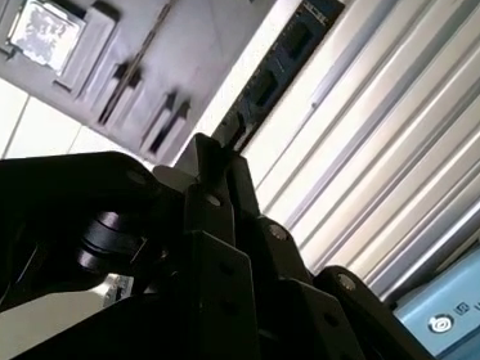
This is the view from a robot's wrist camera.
From where this photo was taken, how far away is the small square silver processor chip?
Around 11.7 inches.
Do you know how wide the small square silver processor chip is?
Around 1.4 inches.
